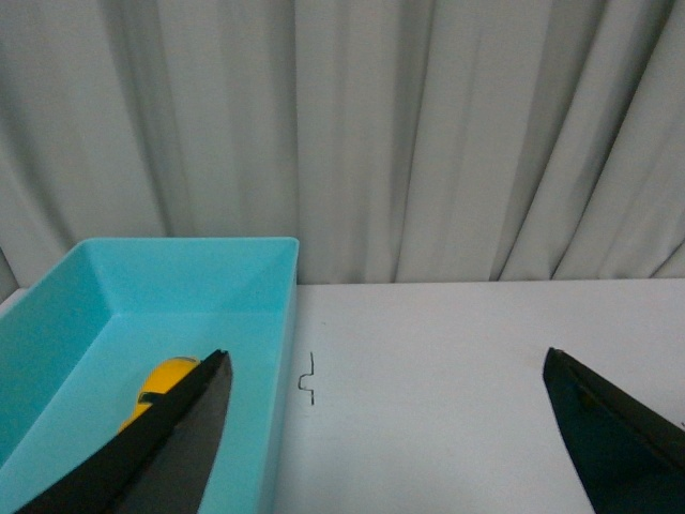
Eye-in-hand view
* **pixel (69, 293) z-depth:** 0.433 m
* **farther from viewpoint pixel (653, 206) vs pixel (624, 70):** pixel (653, 206)
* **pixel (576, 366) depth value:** 0.090 m
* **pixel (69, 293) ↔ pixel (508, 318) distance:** 0.488 m
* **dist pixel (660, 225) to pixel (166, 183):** 0.599 m
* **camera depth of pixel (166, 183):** 0.471 m
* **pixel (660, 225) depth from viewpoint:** 0.530 m
